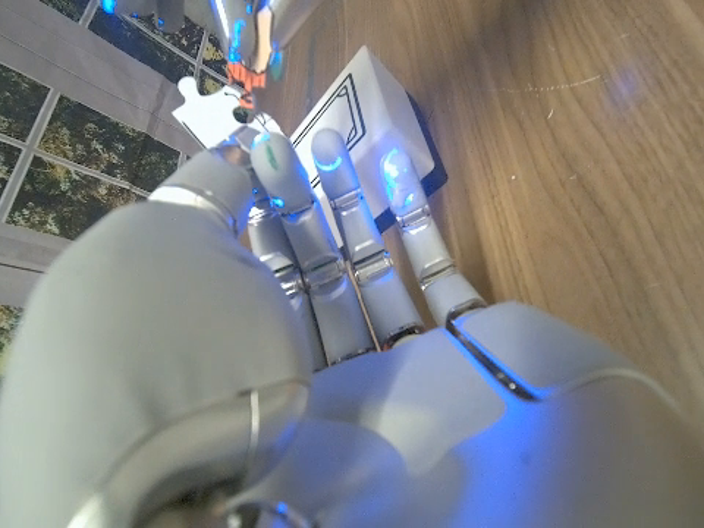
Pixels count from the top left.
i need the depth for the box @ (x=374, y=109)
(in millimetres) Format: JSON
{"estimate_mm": 263}
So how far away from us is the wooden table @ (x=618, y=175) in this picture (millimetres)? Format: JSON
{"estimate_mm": 195}
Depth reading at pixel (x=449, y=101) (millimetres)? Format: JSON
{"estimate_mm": 313}
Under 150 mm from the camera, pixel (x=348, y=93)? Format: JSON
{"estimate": false}
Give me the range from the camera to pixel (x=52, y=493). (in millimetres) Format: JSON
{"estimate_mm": 29}
